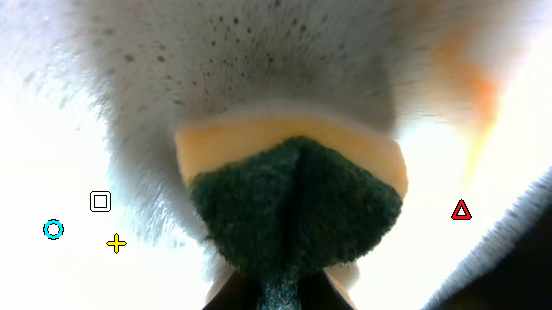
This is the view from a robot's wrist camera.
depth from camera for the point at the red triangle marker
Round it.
Approx. 10 cm.
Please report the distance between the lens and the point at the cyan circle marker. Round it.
Approx. 8 cm.
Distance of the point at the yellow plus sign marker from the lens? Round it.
Approx. 9 cm.
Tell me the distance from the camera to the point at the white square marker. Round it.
Approx. 8 cm.
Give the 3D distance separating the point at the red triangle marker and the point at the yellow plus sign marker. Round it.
Approx. 12 cm.
